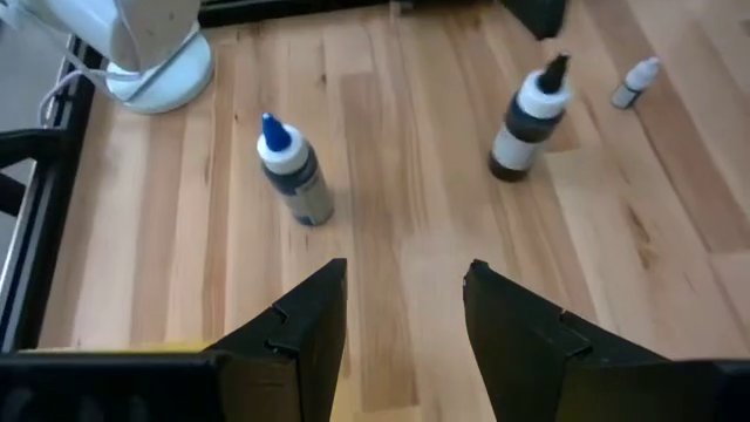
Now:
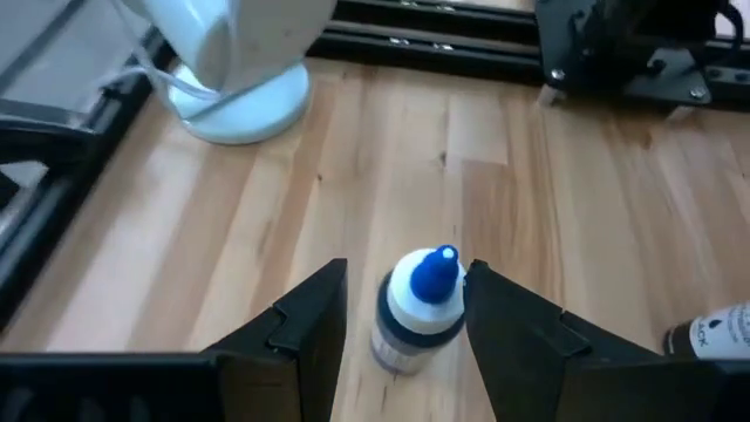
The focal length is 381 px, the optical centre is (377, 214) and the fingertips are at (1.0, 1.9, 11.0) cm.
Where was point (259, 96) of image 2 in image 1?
[174, 69]
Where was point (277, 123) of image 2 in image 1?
[194, 87]
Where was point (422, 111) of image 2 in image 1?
[303, 48]
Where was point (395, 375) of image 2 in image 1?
[311, 227]
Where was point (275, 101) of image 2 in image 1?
[188, 70]
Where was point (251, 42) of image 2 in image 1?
[146, 29]
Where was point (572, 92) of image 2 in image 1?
[416, 1]
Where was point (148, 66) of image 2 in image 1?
[82, 68]
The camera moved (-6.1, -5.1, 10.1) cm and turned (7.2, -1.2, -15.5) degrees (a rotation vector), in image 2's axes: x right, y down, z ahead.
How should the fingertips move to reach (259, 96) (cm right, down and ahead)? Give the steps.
Same point in image 1: (174, 69)
Lens distortion: small
Without the rotation = (174, 69) rotated by (-7.2, 1.2, 15.5) degrees = (230, 78)
Shift in x = 230 - 259 = -29 px
Pixels from centre = 230 - 377 = -147 px
Depth = (focal length * move right - pixels from centre * move ahead) / shift = (381 * (-6.1) - (-147) * 10.1) / (-29) = (-2324.1 - (-1484.7)) / (-29) = -839.4 / (-29) = 28.9 cm
Right of the camera = (x - centre x) * depth / focal length = (259 - 377) * 28.9 / 381 = -9.0 cm
Down from the camera = (y - centre y) * depth / focal length = (96 - 214) * 28.9 / 381 = -9.0 cm
From the fingertips = (right, down, depth) - fingertips = (-9.0, -9.0, 28.9) - (1.0, 1.9, 11.0) = (-10.0, -10.9, 17.9) cm
Would the fingertips close on that exact spot? no
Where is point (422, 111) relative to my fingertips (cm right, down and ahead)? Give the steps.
Same point in image 1: (303, 48)
Lens distortion: small
Without the rotation = (303, 48) rotated by (-7.2, 1.2, 15.5) degrees = (353, 90)
Shift in x = 353 - 422 = -69 px
Pixels from centre = 353 - 377 = -24 px
Depth = (focal length * move right - pixels from centre * move ahead) / shift = (381 * (-6.1) - (-24) * 10.1) / (-69) = (-2324.1 - (-242.4)) / (-69) = -2081.7 / (-69) = 30.2 cm
Right of the camera = (x - centre x) * depth / focal length = (422 - 377) * 30.2 / 381 = 3.6 cm
Down from the camera = (y - centre y) * depth / focal length = (111 - 214) * 30.2 / 381 = -8.2 cm
From the fingertips = (right, down, depth) - fingertips = (3.6, -8.2, 30.2) - (1.0, 1.9, 11.0) = (2.6, -10.1, 19.2) cm
Would the fingertips close on that exact spot? no
